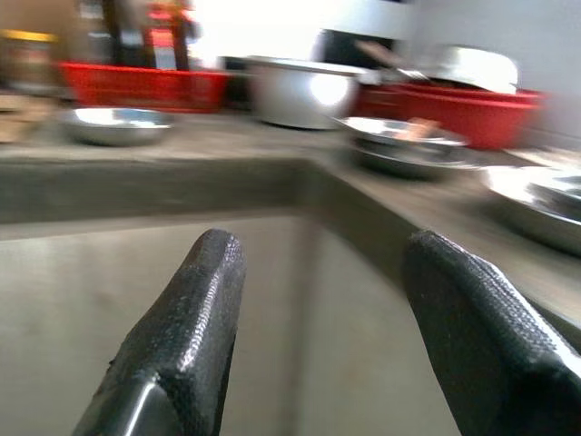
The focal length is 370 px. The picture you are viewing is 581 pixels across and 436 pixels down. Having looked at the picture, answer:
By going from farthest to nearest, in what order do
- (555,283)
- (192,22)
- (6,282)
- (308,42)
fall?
(308,42), (192,22), (6,282), (555,283)

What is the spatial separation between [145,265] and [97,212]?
3.94 inches

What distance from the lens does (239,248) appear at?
95 mm

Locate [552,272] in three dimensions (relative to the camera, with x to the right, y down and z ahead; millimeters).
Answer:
(194, 43, 276)

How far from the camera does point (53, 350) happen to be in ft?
1.698

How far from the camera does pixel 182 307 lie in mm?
64

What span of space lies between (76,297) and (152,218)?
150mm

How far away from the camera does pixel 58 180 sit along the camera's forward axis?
426 mm

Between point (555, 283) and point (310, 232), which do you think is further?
point (310, 232)

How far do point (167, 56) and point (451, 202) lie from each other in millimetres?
641

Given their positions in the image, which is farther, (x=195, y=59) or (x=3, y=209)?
(x=195, y=59)

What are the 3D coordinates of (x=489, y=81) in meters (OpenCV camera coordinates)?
(0.373, -0.253, 0.696)

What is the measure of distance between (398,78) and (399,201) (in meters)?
0.459

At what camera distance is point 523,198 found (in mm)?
347

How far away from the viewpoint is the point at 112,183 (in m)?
0.450

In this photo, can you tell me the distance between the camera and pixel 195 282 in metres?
0.071

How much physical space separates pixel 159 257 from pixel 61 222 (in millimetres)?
128

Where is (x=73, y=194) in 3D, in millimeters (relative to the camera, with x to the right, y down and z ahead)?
(-261, -24, 439)

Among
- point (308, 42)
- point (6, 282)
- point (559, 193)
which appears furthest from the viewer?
point (308, 42)

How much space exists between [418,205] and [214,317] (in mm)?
349

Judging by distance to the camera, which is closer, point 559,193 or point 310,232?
point 559,193

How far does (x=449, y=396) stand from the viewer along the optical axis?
0.076 m

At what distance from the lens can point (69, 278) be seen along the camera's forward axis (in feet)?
1.578
